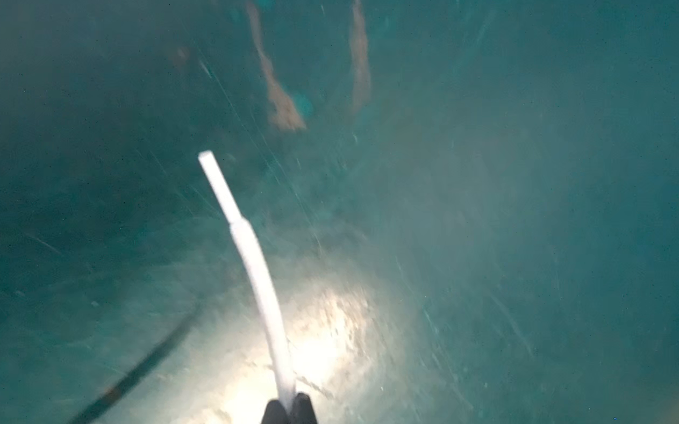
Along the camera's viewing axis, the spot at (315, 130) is 16.9 centimetres out.
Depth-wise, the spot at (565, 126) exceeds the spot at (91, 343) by 9.8 centimetres.
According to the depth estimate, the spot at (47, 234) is 12.6 centimetres from the camera.
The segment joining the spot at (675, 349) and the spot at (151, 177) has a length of 35.2 centimetres.
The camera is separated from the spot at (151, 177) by 14.0 centimetres.
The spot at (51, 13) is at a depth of 12.1 centimetres.
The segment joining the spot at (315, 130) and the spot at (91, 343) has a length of 12.7 centimetres.
